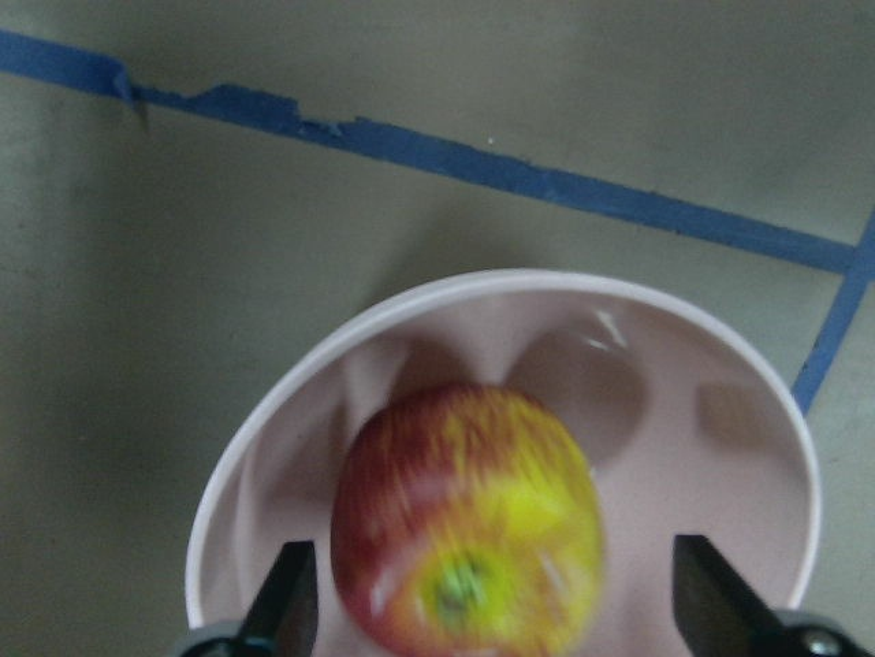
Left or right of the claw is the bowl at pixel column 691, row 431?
Right, that's it.

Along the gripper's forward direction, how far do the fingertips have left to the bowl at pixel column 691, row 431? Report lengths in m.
0.030 m or so.

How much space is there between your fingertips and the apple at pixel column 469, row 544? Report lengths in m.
My estimate: 0.017 m.

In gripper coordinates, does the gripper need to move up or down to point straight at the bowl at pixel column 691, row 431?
Move up.

